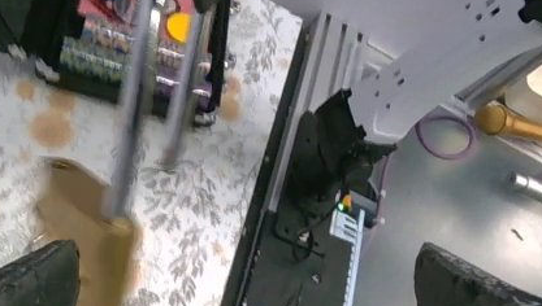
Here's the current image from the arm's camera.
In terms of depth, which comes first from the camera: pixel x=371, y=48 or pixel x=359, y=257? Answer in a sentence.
The closer one is pixel x=359, y=257.
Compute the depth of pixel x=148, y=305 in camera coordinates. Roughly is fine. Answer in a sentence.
It's about 545 mm away.
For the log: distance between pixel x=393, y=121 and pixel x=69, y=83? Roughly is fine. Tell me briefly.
Just about 347 mm.
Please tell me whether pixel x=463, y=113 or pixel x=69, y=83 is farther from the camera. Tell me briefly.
Looks like pixel x=463, y=113.
